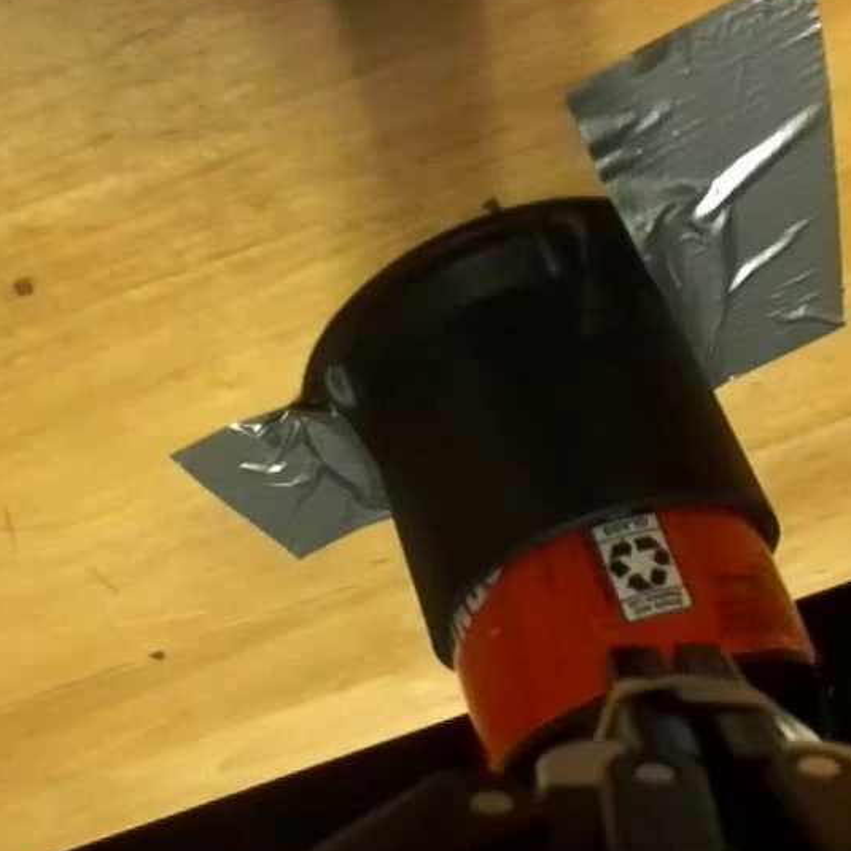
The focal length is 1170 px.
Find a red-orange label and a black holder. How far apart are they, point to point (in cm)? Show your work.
Red-orange label: at (573, 622), depth ≈ 20.7 cm
Black holder: at (533, 392), depth ≈ 23.1 cm
Gap in the image plane ≈ 4.5 cm
Depth gap = 23.1 - 20.7 = 2.4 cm
Distance = √(gap in the image plane² + depth gap²) = √(4.5² + 2.4²) = 5.1 cm
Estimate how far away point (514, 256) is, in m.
0.24
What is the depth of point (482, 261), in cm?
24.2
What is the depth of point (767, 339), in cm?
31.6
